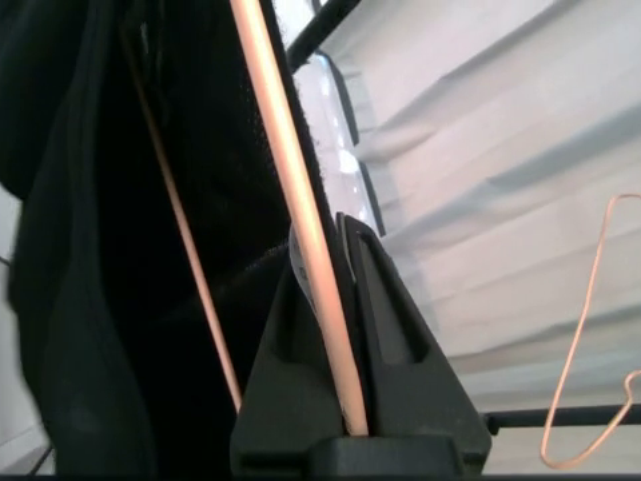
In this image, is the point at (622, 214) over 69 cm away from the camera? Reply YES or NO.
YES.
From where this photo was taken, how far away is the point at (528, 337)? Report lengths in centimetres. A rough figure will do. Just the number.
129
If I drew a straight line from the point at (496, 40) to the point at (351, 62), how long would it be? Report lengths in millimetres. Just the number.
662
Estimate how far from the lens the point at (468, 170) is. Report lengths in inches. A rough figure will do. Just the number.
58
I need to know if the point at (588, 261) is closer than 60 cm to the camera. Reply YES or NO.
NO.
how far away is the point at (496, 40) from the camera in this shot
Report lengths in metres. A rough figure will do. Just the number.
1.37
